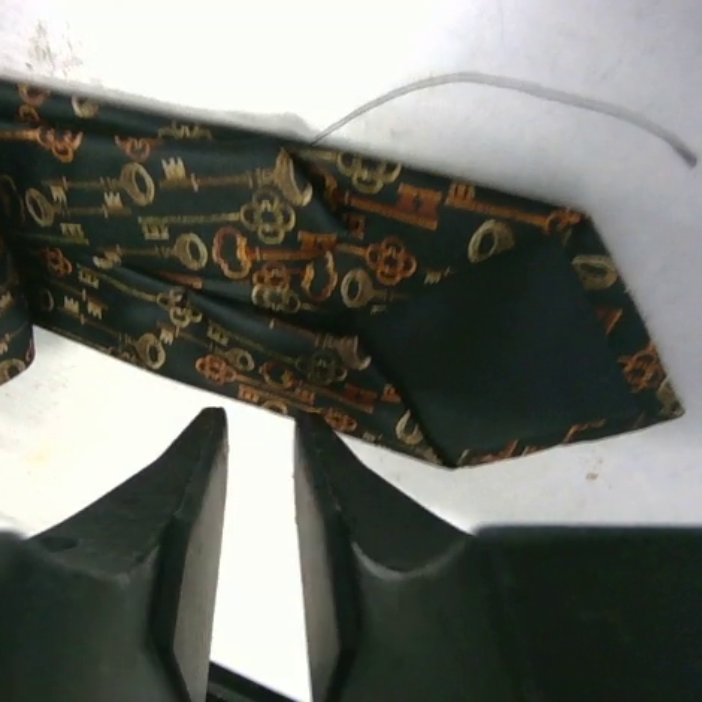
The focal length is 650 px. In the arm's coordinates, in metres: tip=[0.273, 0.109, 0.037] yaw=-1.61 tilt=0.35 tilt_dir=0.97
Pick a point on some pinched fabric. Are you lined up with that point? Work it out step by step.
Pinched fabric: at (194, 245)
Where the gripper would land: (285, 359)
Error right in the picture ≈ -0.022 m
Error up in the picture ≈ 0.032 m
Picture right, in the arm's axes = (cos(yaw), sin(yaw)) = (cos(-1.61), sin(-1.61)) = (-0.039, -0.999)
Picture up, in the arm's axes = (-sin(yaw), cos(yaw)) = (0.999, -0.039)
Move = error right × picture right + error up × picture up = -0.022 × (-0.039, -0.999) + 0.032 × (0.999, -0.039) = (0.033, 0.021) m
New position = tip + move = (0.273, 0.109) + (0.033, 0.021) = (0.306, 0.130) m
Length of the move = √(0.033² + 0.021²) = 0.039 m
Lined up (within 0.02 m)? 0.039 ≥ 0.02, so no
